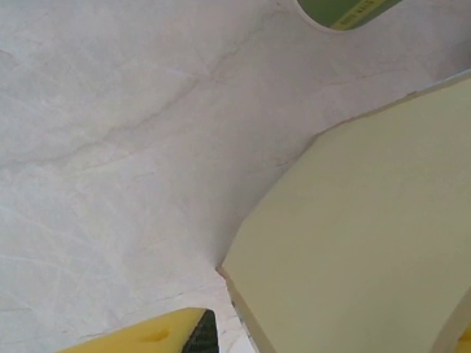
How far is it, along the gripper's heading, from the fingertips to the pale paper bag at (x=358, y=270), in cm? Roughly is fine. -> 2
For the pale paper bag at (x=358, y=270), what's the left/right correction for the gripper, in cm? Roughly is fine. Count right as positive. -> 1
